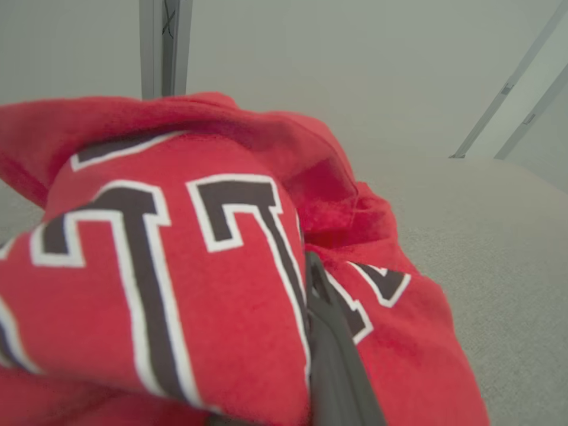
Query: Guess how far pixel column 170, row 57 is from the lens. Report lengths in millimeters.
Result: Around 461 mm.
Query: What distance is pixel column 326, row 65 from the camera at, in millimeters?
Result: 609 mm, roughly.
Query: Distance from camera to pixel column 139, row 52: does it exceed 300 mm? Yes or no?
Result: yes
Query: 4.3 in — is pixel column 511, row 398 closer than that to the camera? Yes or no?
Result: no
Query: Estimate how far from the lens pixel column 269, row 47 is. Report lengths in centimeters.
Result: Looks like 52.5 cm.
